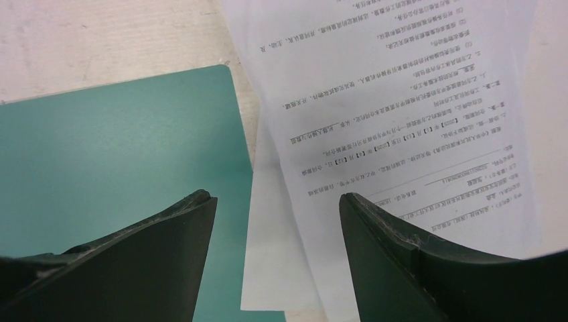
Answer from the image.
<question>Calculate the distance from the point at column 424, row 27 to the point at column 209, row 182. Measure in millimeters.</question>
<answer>207</answer>
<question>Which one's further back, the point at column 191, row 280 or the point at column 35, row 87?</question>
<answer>point at column 35, row 87</answer>
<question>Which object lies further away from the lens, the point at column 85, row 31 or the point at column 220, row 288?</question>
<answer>point at column 220, row 288</answer>
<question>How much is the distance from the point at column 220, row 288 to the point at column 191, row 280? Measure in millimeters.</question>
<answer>137</answer>
